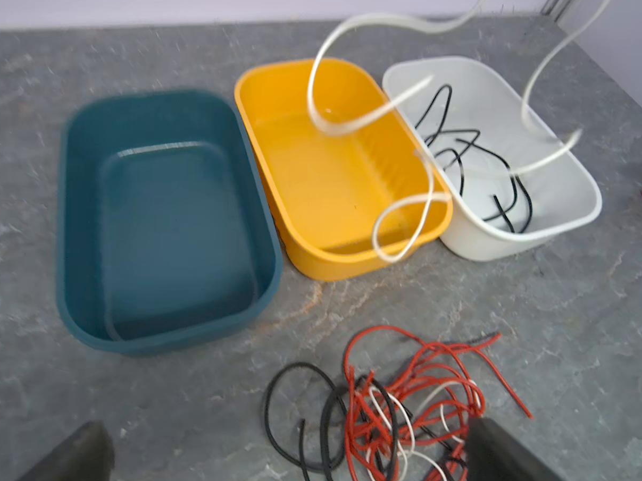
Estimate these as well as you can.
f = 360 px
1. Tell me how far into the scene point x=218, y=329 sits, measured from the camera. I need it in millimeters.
245 mm
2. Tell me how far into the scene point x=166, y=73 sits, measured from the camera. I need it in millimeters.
460 mm
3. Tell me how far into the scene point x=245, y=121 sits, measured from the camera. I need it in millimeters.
348 mm
